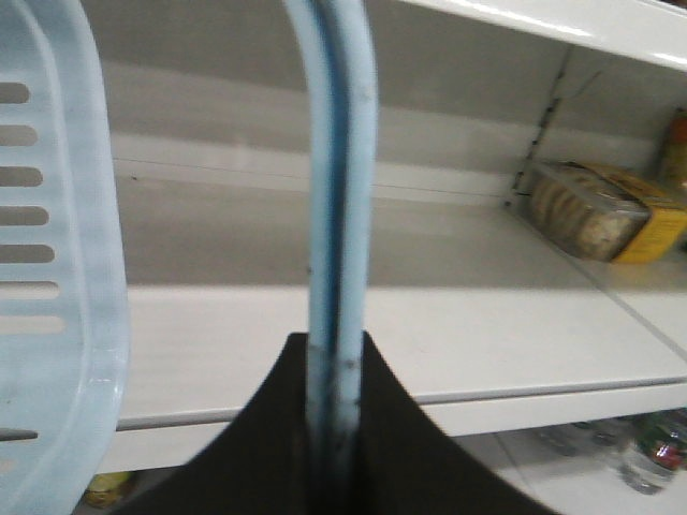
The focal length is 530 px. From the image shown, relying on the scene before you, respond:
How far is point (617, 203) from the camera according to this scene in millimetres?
654

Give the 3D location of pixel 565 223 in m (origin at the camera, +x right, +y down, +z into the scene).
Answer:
(0.305, -0.015, 0.700)

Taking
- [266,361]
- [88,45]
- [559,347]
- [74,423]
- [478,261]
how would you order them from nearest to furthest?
[88,45] → [74,423] → [266,361] → [559,347] → [478,261]

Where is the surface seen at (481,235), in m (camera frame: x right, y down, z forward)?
(0.190, 0.000, 0.677)

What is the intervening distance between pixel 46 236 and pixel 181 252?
265 mm

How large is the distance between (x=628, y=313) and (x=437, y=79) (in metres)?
0.35

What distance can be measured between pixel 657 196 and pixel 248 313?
570 mm

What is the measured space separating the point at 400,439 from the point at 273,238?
1.562ft

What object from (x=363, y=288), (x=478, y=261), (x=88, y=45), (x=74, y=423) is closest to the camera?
(x=363, y=288)

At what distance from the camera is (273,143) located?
0.65 metres

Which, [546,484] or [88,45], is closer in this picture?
[88,45]

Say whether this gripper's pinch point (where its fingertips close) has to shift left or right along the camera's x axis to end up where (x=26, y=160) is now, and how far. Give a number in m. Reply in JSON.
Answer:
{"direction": "left", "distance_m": 0.122}

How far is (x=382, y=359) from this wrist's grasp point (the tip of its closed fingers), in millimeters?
25

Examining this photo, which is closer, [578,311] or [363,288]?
[363,288]

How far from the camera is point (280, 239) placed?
21.45 inches

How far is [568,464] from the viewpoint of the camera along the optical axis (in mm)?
708

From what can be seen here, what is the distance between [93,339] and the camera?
0.24 metres

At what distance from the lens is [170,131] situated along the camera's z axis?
1.987 feet

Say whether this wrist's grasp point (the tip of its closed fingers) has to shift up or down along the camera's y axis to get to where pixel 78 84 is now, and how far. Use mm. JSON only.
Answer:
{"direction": "up", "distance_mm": 87}

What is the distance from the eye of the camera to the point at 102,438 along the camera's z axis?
235 millimetres

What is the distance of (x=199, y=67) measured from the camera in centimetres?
57.2

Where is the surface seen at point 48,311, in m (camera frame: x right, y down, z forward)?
(-0.127, 0.034, 0.239)

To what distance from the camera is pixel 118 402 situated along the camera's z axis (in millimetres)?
238

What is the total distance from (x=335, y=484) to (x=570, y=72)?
735 millimetres

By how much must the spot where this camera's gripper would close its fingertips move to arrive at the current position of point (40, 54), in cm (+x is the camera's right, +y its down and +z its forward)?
(-10.8, -9.7, 7.7)

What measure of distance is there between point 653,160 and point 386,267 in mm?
545

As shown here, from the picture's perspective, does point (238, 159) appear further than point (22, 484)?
Yes
